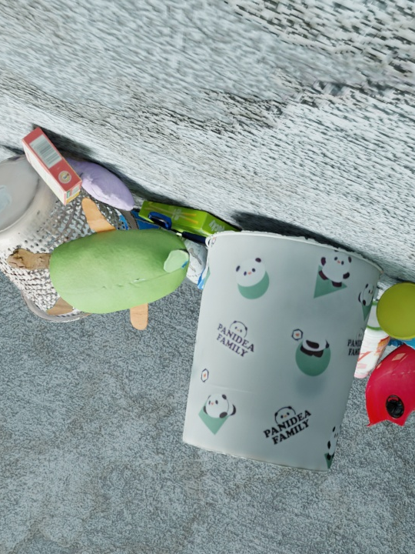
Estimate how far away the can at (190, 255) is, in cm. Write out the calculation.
Edge pixels: (169, 253), (207, 271)
Real span ≈ 6.9 cm
Span in pixels = √((207 - 169)² + (271 - 253)²) = 42 px
Focal length ≈ 710 px
Distance = focal length · real span / span in pixels = 710 · 6.9 / 42 = 116.6 cm
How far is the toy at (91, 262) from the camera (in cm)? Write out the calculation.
Edge pixels: (8, 256), (147, 314)
Real span ≈ 20.7 cm
Span in pixels = √((147 - 8)² + (314 - 256)²) = 151 px
Distance = focal length · real span / span in pixels = 710 · 20.7 / 151 = 97.3 cm
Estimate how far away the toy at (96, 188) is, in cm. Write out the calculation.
Edge pixels: (66, 161), (134, 206)
Real span ≈ 10.4 cm
Span in pixels = √((134 - 66)² + (206 - 161)²) = 82 px
Distance = focal length · real span / span in pixels = 710 · 10.4 / 82 = 90.0 cm
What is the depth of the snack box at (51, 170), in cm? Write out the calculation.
Edge pixels: (26, 135), (75, 197)
Real span ≈ 9.7 cm
Span in pixels = √((75 - 26)² + (197 - 135)²) = 79 px
Distance = focal length · real span / span in pixels = 710 · 9.7 / 79 = 87.2 cm
